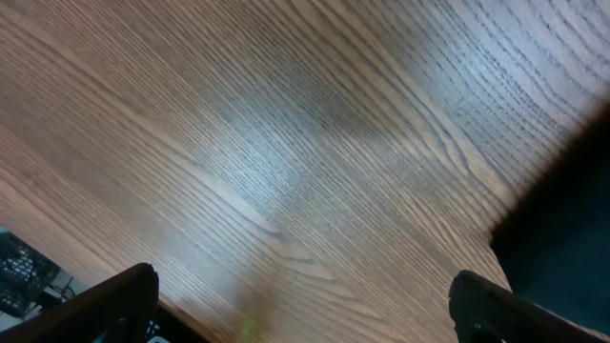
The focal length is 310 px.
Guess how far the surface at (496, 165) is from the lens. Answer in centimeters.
Around 20.7 cm
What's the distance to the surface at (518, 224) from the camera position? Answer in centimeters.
Around 22.3 cm
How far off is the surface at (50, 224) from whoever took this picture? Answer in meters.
Around 0.334 m
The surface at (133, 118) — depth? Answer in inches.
Around 9.8 in
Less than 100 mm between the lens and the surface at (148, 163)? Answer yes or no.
No
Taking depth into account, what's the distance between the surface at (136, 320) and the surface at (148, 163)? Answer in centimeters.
Around 21.0 cm
